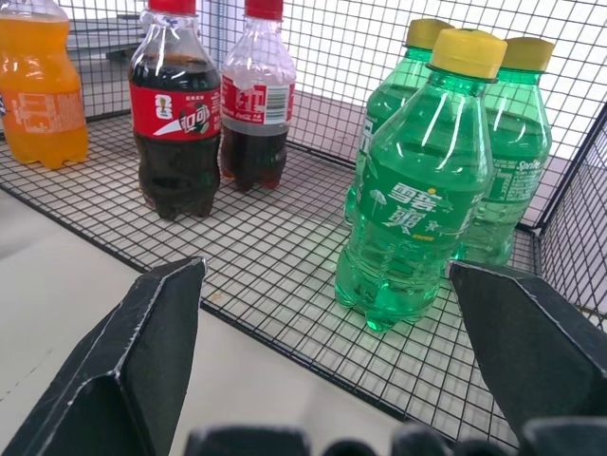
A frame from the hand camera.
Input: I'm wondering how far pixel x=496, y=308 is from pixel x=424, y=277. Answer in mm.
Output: About 132 mm.
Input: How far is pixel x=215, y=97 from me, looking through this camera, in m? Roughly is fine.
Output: About 0.28 m.
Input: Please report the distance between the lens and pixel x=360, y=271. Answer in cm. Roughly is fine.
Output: That's 22 cm.
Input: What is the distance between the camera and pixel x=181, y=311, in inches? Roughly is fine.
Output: The camera is 3 in from pixel x=181, y=311.
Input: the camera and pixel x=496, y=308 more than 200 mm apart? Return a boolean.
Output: false
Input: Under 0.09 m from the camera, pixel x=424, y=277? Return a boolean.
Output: false
